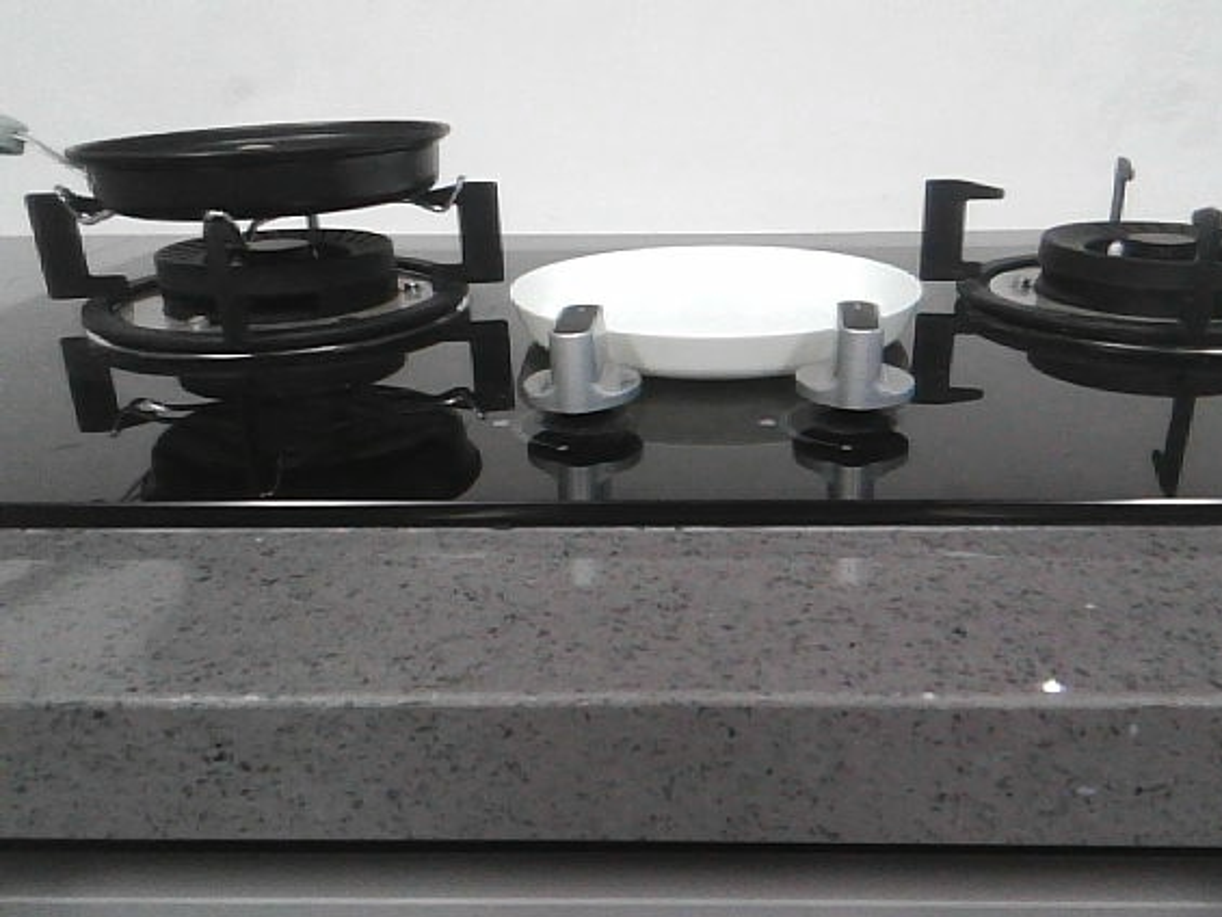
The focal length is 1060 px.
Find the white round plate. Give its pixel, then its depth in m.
(652, 295), 0.558 m
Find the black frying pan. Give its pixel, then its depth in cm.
(303, 169), 43.2 cm
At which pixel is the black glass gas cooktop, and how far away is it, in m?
(582, 444), 0.360 m
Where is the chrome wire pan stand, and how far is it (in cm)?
(85, 206), 50.3 cm
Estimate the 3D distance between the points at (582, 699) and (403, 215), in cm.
64.2
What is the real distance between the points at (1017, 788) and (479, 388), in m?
0.393
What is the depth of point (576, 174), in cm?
77.5
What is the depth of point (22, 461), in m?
0.871
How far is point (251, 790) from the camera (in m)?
0.244
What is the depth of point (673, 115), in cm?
75.8
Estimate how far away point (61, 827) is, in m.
0.250
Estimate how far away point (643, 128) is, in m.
0.763
